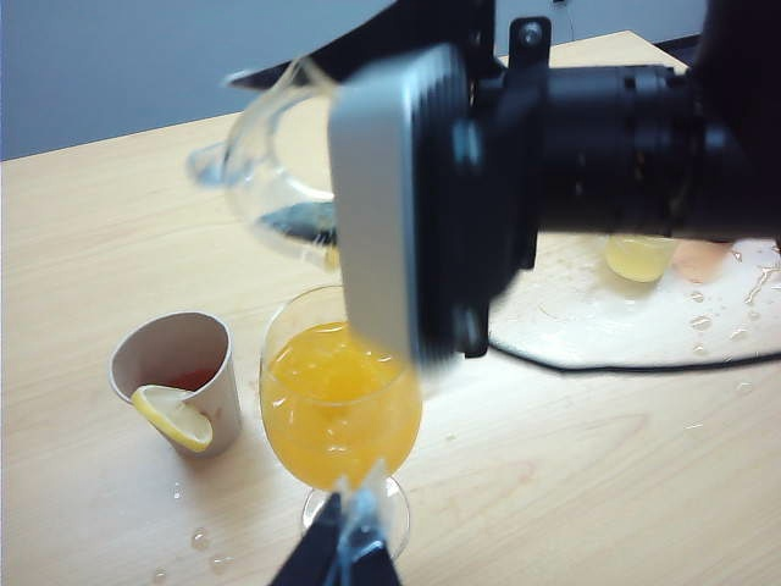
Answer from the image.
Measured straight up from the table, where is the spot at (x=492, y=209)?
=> Approx. 12.1 inches
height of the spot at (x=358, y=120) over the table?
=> Approx. 12.9 inches
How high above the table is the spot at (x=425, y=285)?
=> Approx. 11.7 inches
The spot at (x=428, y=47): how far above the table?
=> Approx. 12.3 inches
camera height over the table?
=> Approx. 15.2 inches
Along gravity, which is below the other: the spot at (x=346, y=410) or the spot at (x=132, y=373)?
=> The spot at (x=132, y=373)
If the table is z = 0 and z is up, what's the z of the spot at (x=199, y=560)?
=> Approx. 0.0 inches
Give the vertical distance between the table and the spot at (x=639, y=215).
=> Approx. 10.6 inches
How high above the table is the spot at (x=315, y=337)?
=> Approx. 6.9 inches
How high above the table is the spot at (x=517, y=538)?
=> Approx. 0.0 inches
